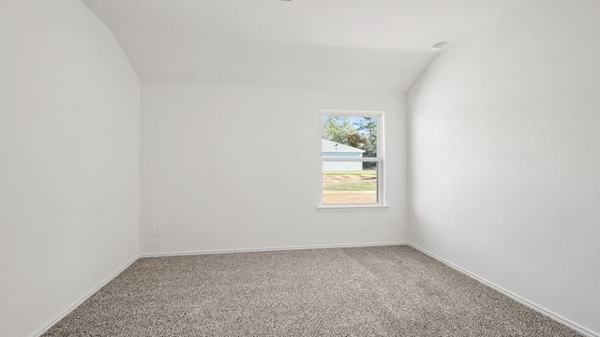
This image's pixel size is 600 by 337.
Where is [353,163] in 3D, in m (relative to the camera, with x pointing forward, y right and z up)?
(3.85, 0.76, 0.07)

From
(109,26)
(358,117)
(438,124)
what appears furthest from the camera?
(358,117)

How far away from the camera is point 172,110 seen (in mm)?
3352

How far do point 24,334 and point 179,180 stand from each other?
1.95 m

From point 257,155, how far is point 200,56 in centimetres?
132

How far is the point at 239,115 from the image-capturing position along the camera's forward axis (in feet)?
11.5

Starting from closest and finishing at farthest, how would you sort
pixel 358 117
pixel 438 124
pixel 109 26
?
pixel 109 26 → pixel 438 124 → pixel 358 117

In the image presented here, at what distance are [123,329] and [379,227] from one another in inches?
119

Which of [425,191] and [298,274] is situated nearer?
[298,274]

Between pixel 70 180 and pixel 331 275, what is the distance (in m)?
2.35

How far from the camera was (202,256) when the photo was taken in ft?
10.9

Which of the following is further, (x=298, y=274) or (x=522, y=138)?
(x=298, y=274)

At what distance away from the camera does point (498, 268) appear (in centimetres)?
237

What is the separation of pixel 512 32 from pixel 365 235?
2672 mm

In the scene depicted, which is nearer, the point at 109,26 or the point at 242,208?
the point at 109,26

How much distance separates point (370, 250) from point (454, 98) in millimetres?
2048

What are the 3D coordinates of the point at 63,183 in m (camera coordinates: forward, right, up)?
(1.96, -1.71, -0.10)

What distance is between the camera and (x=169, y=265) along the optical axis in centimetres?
299

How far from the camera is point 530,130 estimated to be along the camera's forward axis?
6.90 ft

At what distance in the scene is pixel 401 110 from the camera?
12.5ft

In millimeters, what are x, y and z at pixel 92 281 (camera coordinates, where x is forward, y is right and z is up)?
(2299, -1754, -954)

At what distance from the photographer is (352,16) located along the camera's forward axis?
2.47m

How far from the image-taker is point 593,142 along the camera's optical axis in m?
1.70
